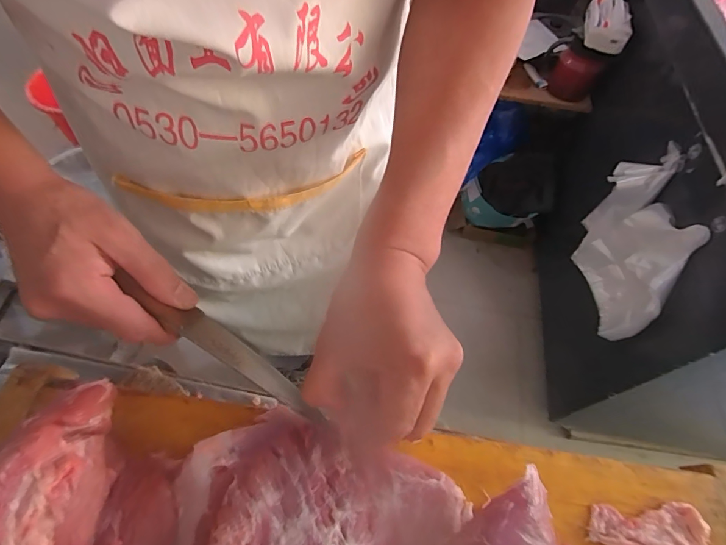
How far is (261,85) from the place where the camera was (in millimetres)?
281

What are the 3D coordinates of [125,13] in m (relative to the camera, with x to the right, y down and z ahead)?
(-0.117, -0.128, 0.195)

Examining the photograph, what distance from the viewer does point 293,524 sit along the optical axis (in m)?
0.234

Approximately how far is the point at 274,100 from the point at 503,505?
312 millimetres

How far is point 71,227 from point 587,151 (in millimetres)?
1265

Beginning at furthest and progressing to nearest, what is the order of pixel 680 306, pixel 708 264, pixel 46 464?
1. pixel 680 306
2. pixel 708 264
3. pixel 46 464

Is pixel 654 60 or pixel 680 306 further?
pixel 654 60

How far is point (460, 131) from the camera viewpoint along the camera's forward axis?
27.9 cm

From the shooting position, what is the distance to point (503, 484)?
293 millimetres

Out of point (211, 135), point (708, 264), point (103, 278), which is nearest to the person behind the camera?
point (103, 278)

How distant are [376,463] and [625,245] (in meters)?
0.744

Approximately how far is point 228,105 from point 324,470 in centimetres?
26.0

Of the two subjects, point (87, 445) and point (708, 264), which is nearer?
point (87, 445)

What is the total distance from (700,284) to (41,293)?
88.7cm

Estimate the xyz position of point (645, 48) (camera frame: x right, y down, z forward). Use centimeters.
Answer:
(72.5, -57.6, 101.4)

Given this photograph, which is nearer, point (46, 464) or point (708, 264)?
point (46, 464)

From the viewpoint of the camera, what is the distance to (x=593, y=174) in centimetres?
113.0

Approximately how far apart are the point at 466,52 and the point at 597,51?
0.997 m

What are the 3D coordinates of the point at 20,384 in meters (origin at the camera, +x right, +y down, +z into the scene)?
(-0.265, 0.086, 0.310)

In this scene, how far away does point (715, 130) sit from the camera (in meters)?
0.653

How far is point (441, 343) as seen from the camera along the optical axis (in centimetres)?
23.9

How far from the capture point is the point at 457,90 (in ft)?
0.906

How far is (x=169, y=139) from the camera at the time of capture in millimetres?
309
